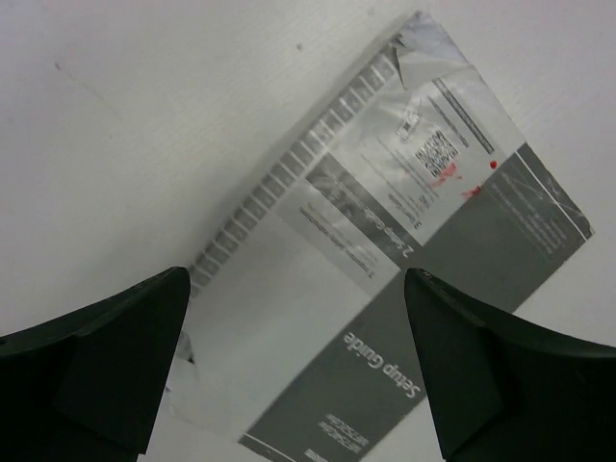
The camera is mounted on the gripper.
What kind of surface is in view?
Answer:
It is a plain, pale, light grey or white surface.
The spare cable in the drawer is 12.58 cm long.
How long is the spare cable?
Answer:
12.58 cm
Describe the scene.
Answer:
A printed setup guide in a clear, wrinkled plastic wrapper lies at an angle on a pale, plain surface. The guide has white and dark grey areas, a QR code and a few red marks. Two dark gripper fingers reach in from the lower left and lower right.
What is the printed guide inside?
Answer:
The printed guide is in a clear plastic wrapper.
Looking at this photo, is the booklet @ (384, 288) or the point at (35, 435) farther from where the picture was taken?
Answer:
The more distant is the booklet @ (384, 288).
